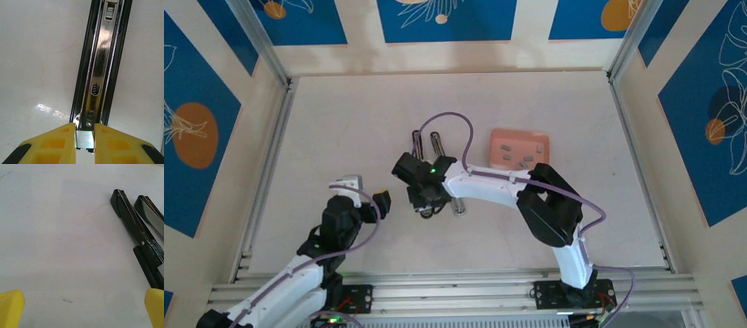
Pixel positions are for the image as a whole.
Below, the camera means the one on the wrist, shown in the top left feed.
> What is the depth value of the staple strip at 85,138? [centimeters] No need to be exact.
10 centimeters.
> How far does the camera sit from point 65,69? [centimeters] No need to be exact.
13 centimeters.
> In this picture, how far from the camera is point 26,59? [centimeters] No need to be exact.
13 centimeters.
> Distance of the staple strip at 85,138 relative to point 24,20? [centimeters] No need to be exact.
12 centimeters.
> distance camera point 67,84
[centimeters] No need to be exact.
13 centimeters.
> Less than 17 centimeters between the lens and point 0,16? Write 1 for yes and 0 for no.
1
